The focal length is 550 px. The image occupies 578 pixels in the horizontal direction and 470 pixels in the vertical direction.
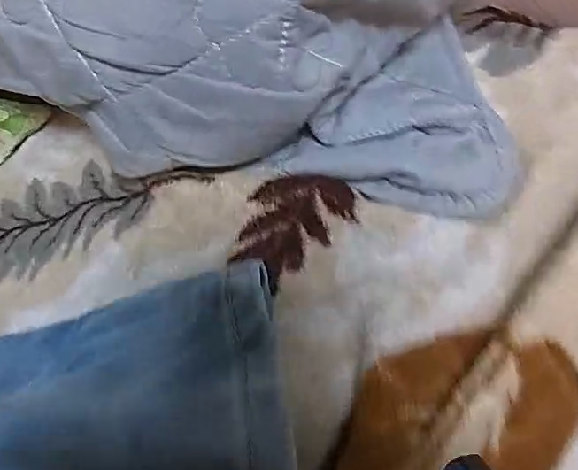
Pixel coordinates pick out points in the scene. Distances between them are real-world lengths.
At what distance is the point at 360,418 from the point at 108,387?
97mm

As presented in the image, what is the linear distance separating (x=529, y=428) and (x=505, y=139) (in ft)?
0.454

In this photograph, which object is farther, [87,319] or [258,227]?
[258,227]

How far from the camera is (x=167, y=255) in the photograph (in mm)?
252

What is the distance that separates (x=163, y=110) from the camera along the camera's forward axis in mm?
222

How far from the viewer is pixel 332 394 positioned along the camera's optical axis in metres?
0.209

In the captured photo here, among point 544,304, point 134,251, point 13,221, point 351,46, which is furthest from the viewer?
point 13,221

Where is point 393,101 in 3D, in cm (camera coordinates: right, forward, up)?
(5.3, 26.5, 6.7)

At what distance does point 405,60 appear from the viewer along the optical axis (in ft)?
0.913

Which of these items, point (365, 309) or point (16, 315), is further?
point (16, 315)

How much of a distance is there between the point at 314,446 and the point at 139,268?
0.386 ft

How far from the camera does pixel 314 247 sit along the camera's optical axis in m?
0.241

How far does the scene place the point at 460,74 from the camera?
27.8 cm

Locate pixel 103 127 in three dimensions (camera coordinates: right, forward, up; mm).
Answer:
(-86, 244, 53)

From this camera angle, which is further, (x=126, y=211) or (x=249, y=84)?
(x=126, y=211)

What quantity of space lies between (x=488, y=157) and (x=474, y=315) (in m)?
0.081

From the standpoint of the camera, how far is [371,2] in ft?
0.716

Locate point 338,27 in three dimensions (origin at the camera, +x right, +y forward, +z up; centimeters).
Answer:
(2.3, 22.1, 8.8)

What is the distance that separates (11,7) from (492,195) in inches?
9.22

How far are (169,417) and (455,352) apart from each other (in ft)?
0.369

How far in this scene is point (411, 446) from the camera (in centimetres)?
18.8

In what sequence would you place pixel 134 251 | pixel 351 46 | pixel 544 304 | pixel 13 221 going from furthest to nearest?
pixel 13 221
pixel 134 251
pixel 351 46
pixel 544 304

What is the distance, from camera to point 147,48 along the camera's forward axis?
20.5cm
